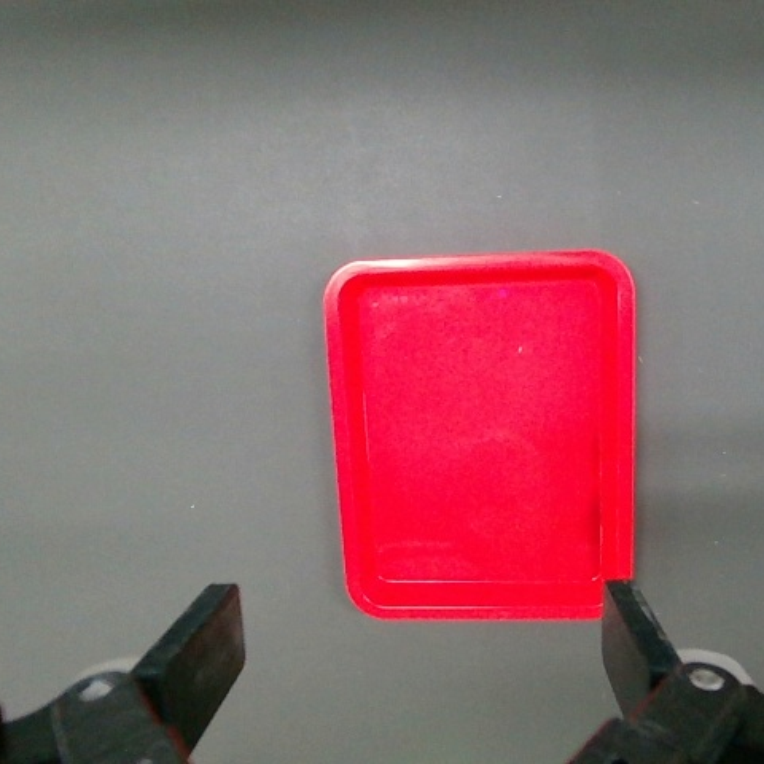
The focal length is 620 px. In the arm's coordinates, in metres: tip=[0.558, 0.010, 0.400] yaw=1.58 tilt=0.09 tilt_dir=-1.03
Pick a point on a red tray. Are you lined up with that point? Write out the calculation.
Red tray: pixel (481, 366)
Where the gripper would land: (488, 396)
Offset right in the picture ≈ -0.007 m
Offset up in the picture ≈ 0.027 m
Picture right, in the arm's axes = (cos(yaw), sin(yaw)) = (cos(1.58), sin(1.58)) = (-0.009, 1.000)
Picture up, in the arm's axes = (-sin(yaw), cos(yaw)) = (-1.000, -0.009)
Move = offset right * picture right + offset up * picture up = -0.007 * (-0.009, 1.000) + 0.027 * (-1.000, -0.009) = (-0.027, -0.007) m
Target = tip + move = (0.558, 0.010) + (-0.027, -0.007) = (0.531, 0.003) m
Length of the move = sqrt((-0.027)^2 + (-0.007)^2) = 0.028 m
Lined up (within 0.02 m)? 0.028 >= 0.02, so no
